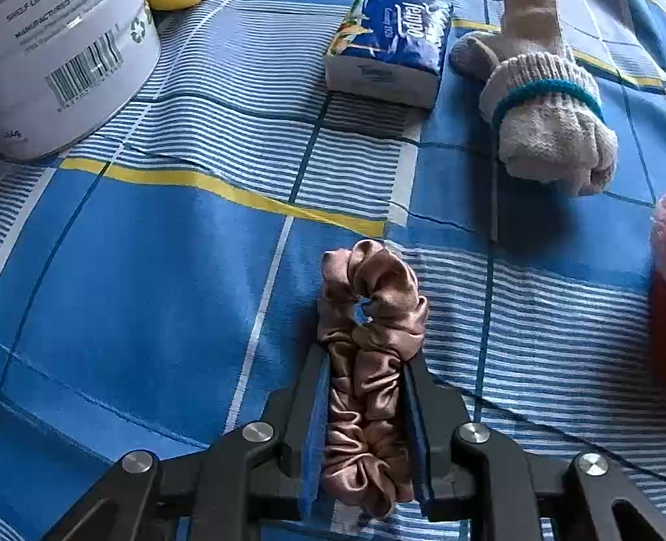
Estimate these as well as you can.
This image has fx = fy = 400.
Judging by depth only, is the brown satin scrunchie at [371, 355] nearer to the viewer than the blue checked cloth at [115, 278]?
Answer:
yes
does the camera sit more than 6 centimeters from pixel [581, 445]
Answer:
yes
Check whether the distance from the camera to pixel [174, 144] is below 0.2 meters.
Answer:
yes
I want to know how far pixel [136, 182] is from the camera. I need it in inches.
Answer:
6.0 inches
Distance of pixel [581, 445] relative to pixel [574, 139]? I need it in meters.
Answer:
0.107 meters
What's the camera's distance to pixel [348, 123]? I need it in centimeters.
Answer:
16.5 centimeters
